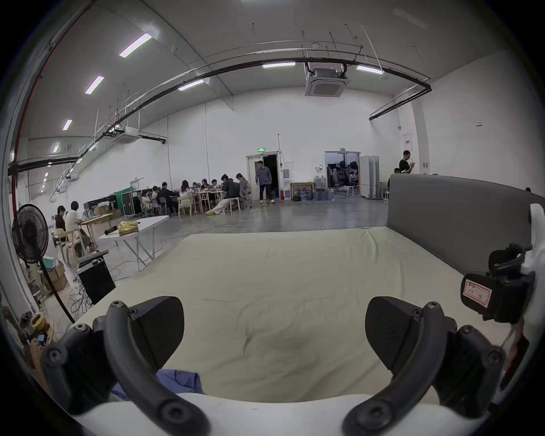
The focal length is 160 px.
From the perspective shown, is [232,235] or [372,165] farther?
[372,165]

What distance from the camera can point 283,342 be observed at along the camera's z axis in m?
0.41

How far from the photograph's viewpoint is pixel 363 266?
2.541ft

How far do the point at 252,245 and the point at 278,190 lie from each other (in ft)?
21.06

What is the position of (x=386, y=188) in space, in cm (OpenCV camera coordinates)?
(477.9, -124.8, 565.1)

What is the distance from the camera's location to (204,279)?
30.43 inches

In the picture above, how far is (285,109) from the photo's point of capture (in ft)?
20.09

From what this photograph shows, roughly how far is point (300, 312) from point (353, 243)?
73.9cm

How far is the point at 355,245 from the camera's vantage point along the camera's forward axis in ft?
3.38

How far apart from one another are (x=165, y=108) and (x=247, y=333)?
9.43 metres

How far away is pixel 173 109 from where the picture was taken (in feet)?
19.62

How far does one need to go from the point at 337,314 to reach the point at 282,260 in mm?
494

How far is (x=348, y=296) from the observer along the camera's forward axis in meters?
0.58

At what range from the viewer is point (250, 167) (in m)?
7.00

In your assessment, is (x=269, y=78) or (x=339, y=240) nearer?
(x=339, y=240)

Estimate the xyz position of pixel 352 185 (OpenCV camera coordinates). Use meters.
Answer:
(3.860, -1.591, 7.140)

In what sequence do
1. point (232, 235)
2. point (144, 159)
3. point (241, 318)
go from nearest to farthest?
point (241, 318) < point (232, 235) < point (144, 159)

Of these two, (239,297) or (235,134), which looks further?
(235,134)

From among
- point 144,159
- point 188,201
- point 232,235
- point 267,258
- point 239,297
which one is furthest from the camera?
point 144,159

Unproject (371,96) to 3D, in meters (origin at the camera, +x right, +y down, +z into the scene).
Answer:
(4.766, -5.925, 5.351)

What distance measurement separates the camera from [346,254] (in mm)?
933

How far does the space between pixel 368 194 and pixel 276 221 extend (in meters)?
4.40

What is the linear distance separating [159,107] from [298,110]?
670.6cm
